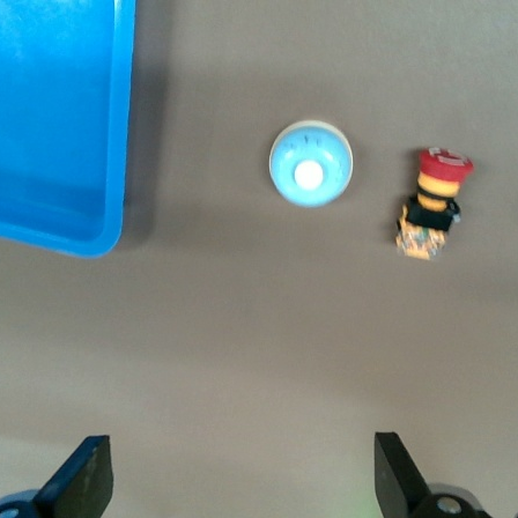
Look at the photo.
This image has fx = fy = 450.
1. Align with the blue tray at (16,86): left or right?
left
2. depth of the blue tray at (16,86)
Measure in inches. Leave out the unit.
13.7
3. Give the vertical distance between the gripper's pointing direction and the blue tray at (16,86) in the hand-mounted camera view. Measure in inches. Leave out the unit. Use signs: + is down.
-7.4
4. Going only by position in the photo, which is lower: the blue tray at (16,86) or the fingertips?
the fingertips
